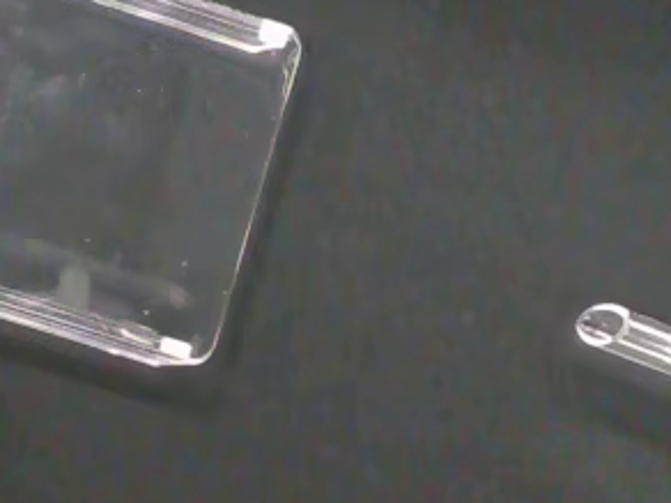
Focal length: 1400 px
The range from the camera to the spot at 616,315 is 35.9 centimetres.
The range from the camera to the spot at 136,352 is 32.8 centimetres.
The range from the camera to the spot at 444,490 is 33.4 centimetres.
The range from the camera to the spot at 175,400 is 32.7 centimetres.
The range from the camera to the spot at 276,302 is 34.2 centimetres.
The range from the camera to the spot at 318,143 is 36.0 centimetres.
